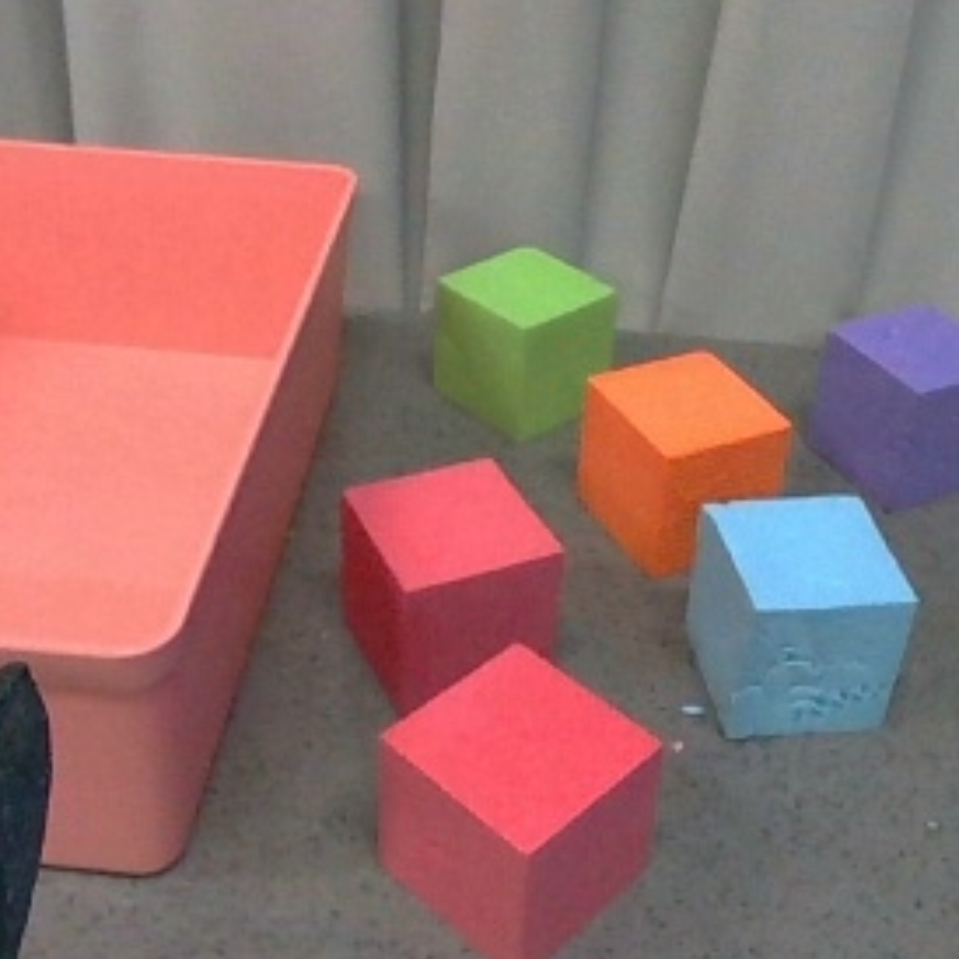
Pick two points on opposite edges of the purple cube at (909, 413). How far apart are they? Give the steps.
Actual size ~ 9.2 cm
Endpoints: (888, 509), (932, 311)
Size in the image = sqrt((932 - 888)**2 + (509 - 311)**2) = 203 px
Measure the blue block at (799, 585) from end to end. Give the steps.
Actual size ~ 8.2 cm
Endpoints: (793, 497), (809, 731)
Size in the image = sqrt((809 - 793)**2 + (731 - 497)**2) = 235 px
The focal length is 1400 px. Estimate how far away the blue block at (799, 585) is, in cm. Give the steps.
Distance from the camera = focal length * actual size / size in the image = 1400 * 8.2 / 235 = 48.9 cm
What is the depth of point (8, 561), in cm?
54.1
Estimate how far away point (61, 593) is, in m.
0.529
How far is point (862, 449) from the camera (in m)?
0.617
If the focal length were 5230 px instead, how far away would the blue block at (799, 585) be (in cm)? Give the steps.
Distance from the camera = focal length * actual size / size in the image = 5230 * 8.2 / 235 = 182.5 cm
